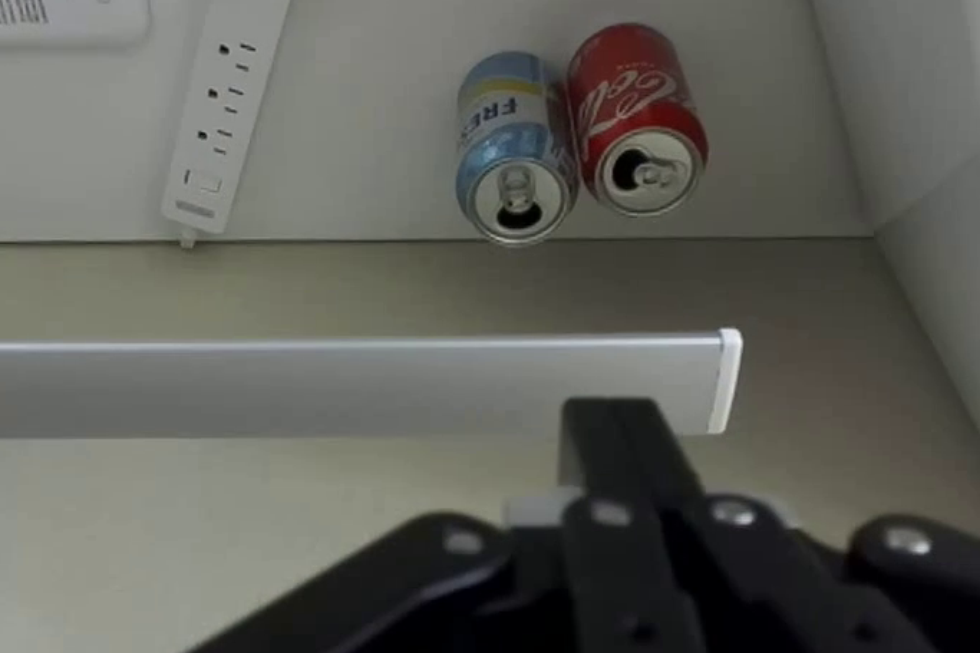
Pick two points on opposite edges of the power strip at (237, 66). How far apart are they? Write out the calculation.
Physical size ~ 4.3 cm
Edge pixels: (196, 56), (269, 74)
Size in the image = sqrt((269 - 196)**2 + (74 - 56)**2) = 75 px
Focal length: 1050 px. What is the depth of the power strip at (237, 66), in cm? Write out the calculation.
Distance = focal length * physical size / size in the image = 1050 * 4.3 / 75 = 60.2 cm
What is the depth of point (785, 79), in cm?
63.1
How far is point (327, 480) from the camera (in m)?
0.563
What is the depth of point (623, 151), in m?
0.537
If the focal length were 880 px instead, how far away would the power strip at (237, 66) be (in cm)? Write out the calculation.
Distance = focal length * physical size / size in the image = 880 * 4.3 / 75 = 50.5 cm
